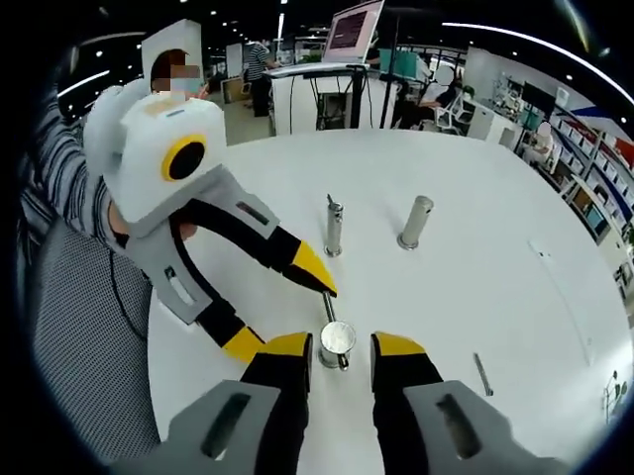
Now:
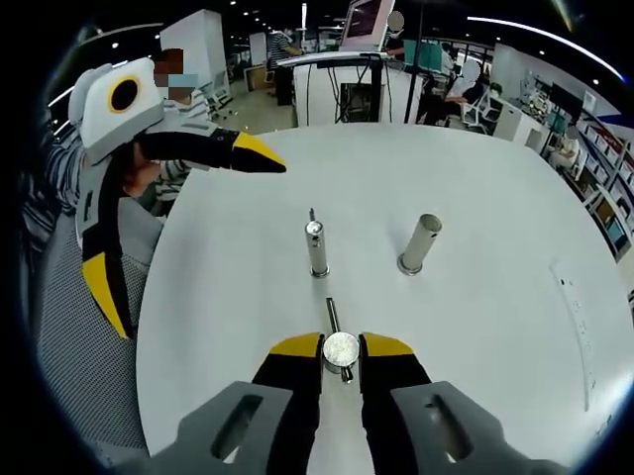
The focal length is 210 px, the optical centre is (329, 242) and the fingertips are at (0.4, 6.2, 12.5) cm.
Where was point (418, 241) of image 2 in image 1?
[415, 218]
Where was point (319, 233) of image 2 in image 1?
[340, 212]
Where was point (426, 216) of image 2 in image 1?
[420, 197]
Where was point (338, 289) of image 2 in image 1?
[348, 265]
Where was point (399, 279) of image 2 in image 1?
[399, 253]
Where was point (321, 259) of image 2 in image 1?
[336, 238]
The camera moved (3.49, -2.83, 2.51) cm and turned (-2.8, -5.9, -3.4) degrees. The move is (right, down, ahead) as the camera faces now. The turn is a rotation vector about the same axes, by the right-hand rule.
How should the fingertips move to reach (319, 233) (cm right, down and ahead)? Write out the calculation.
In image 1: (340, 212)
Lens distortion: small
Without the rotation = (340, 212) rotated by (2.8, 5.9, 3.4) degrees = (364, 202)
Parallax in x = 364 - 319 = 45 px
Pixels from centre = 364 - 329 = 35 px
Depth = (focal length × move right - pixels from centre × move ahead) / parallax = (210 × 3.49 - 35 × 2.51) / 45 = (732.9 - 87.85) / 45 = 645.05 / 45 = 14.3 cm
Right of the camera = (x - centre x) × depth / focal length = (319 - 329) × 14.3 / 210 = -0.7 cm
Down from the camera = (y - centre y) × depth / focal length = (233 - 242) × 14.3 / 210 = -0.6 cm
Offset = (right, down, depth) - fingertips = (-0.7, -0.6, 14.3) - (0.4, 6.2, 12.5) = (-1.1, -6.8, 1.8) cm
Would the fingertips close on that exact spot? no
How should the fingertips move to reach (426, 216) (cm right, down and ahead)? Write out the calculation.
In image 1: (420, 197)
Lens distortion: too large to triangulate
Estimated depth ≈ 15.8 cm
Right of the camera ≈ 7.9 cm
Down from the camera ≈ -2.1 cm
Offset = (right, down, depth) - fingertips = (7.9, -2.1, 15.8) - (0.4, 6.2, 12.5) = (7.5, -8.3, 3.3) cm
Would the fingertips close on that exact spot? no
